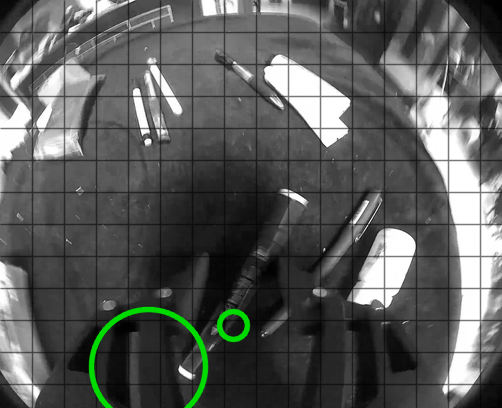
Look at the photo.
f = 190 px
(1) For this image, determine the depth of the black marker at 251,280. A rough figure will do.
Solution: About 4 inches
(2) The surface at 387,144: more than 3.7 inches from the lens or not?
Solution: Yes
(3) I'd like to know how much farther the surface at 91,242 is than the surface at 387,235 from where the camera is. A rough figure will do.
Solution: About 1 inch
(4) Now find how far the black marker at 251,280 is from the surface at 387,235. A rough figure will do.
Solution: About 4 inches
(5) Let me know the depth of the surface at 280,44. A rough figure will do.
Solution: About 8 inches
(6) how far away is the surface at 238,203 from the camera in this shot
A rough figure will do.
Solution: About 5 inches
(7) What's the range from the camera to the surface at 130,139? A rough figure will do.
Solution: About 6 inches
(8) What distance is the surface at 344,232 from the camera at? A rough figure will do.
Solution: About 5 inches
